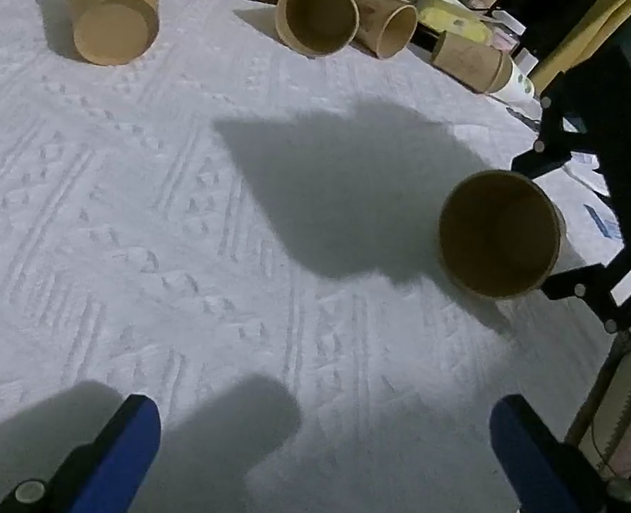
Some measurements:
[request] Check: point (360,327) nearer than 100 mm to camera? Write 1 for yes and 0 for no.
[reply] 0
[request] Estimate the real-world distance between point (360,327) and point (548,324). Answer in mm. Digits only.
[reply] 172
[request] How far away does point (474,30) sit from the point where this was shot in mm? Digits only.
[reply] 547
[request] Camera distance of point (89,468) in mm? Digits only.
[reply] 74
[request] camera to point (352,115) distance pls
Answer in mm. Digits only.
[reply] 326
